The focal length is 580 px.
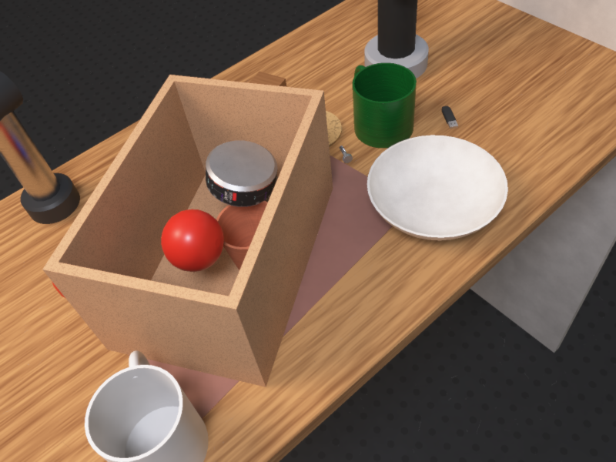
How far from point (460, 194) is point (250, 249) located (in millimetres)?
353

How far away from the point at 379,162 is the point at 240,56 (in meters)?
1.922

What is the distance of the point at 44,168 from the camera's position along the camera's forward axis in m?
0.779

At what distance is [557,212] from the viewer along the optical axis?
1.252m

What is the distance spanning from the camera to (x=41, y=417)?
2.124 ft

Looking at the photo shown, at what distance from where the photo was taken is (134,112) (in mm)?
2374

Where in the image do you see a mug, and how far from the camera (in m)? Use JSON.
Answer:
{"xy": [383, 116], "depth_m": 0.806}

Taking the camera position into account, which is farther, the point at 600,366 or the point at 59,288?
the point at 600,366

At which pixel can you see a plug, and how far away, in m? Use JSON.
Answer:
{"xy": [449, 117], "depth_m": 0.870}

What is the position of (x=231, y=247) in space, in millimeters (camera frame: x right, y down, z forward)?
(-88, 19, 666)

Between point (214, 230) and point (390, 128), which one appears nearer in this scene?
point (214, 230)

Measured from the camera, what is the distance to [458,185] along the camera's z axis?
31.07 inches

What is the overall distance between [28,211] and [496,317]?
1.282 m

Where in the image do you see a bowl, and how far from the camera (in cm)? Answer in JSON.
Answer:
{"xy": [436, 187], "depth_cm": 79.1}

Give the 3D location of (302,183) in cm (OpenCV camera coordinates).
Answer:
(-0.6, -5.3, 65.7)

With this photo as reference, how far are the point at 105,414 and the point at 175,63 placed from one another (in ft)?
7.292

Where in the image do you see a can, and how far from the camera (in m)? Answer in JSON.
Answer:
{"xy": [241, 173], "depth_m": 0.680}

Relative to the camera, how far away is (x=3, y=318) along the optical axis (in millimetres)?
734

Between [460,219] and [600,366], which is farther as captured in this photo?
[600,366]

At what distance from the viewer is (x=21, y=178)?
76.9 centimetres

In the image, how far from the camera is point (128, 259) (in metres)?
0.683
